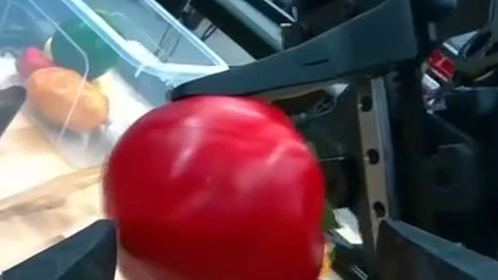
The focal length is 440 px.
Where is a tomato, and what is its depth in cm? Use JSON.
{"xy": [213, 218], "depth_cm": 10.0}
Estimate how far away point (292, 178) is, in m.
0.104
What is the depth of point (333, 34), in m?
0.137
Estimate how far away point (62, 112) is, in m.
0.451
